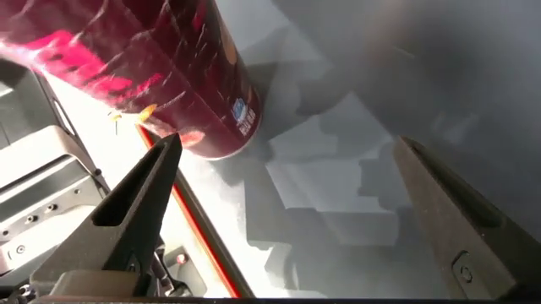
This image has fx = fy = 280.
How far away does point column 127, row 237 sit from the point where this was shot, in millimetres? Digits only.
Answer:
74
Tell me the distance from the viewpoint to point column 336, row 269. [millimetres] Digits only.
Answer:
185
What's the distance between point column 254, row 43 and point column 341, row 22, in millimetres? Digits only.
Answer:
73
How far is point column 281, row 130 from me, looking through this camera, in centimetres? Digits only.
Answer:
21.1
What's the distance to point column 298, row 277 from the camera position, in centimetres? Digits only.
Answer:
18.6
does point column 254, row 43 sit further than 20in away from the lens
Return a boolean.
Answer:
False
